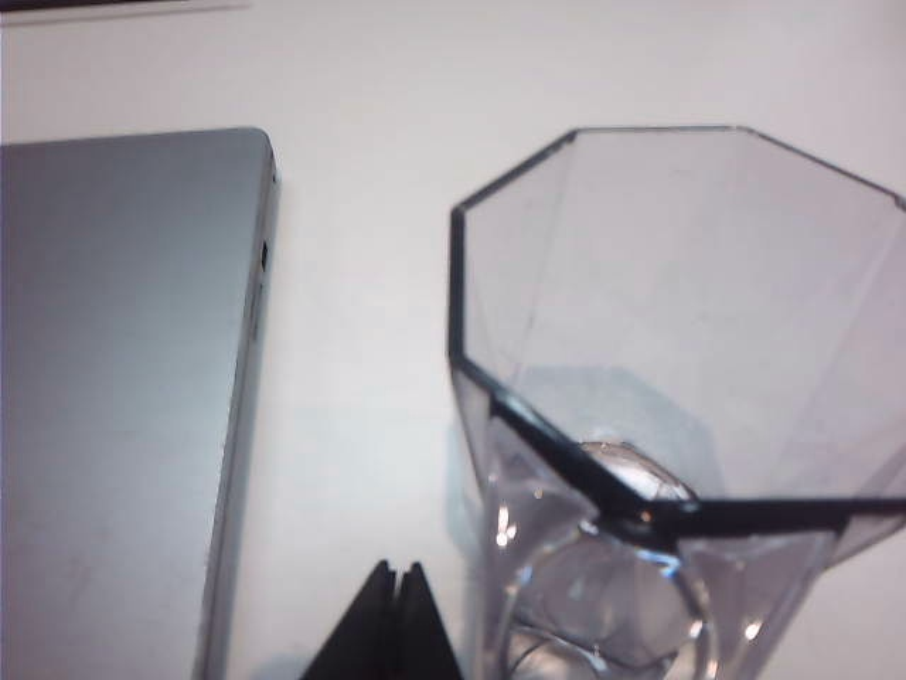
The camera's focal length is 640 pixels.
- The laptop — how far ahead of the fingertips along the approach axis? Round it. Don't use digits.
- fourteen centimetres
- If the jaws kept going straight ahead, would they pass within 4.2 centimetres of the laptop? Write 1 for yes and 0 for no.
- 0
